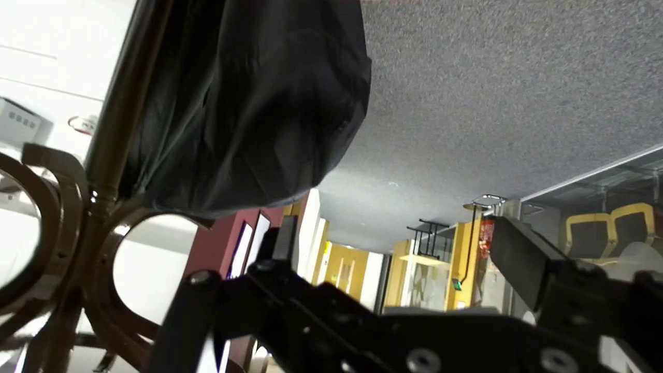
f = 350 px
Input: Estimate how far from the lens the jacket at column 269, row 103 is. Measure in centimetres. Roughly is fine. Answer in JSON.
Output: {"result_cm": 33}
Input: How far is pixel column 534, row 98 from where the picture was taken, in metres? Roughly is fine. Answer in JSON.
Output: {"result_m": 2.53}
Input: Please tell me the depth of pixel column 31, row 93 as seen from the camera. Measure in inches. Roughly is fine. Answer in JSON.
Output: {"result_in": 81}
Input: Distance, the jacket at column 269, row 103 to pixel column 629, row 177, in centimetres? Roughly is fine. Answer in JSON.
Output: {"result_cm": 408}
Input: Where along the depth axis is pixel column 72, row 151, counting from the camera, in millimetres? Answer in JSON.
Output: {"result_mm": 2515}
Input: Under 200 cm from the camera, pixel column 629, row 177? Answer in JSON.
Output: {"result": false}
